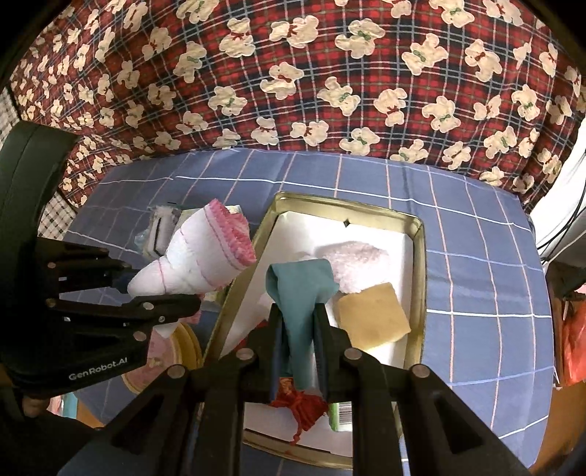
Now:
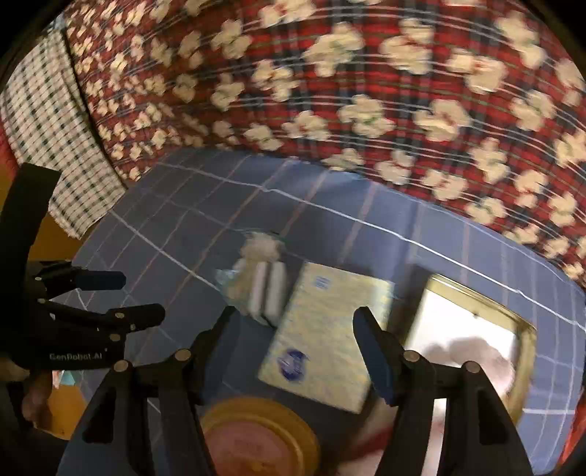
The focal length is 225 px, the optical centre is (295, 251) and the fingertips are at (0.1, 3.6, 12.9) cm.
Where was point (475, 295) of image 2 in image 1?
[336, 202]
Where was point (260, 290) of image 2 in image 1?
[153, 236]
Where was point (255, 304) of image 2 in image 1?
[150, 245]
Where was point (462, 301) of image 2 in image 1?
[326, 213]
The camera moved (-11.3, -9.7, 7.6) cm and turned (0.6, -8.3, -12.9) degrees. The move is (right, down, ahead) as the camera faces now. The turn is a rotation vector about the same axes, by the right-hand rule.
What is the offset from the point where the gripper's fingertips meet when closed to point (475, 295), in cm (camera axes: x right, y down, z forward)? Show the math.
Match in image 1: (336, 202)
Lens distortion: too large to triangulate
Depth ≈ 19.7 cm
Right of the camera ≈ 21.1 cm
Down from the camera ≈ 5.1 cm
From the fingertips = (right, down, depth) − fingertips = (21.1, 5.1, 19.7) − (0.1, 3.6, 12.9) = (21.0, 1.5, 6.8) cm
Between the fingers? no
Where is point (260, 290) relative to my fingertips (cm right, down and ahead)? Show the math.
Match in image 1: (153, 236)
Lens distortion: too large to triangulate
Depth ≈ 22.0 cm
Right of the camera = (x − centre x) × depth ÷ focal length = (260 − 295) × 22.0 ÷ 225 = -3.4 cm
Down from the camera = (y − centre y) × depth ÷ focal length = (290 − 251) × 22.0 ÷ 225 = 3.8 cm
From the fingertips = (right, down, depth) − fingertips = (-3.4, 3.8, 22.0) − (0.1, 3.6, 12.9) = (-3.5, 0.2, 9.1) cm
Between the fingers? no
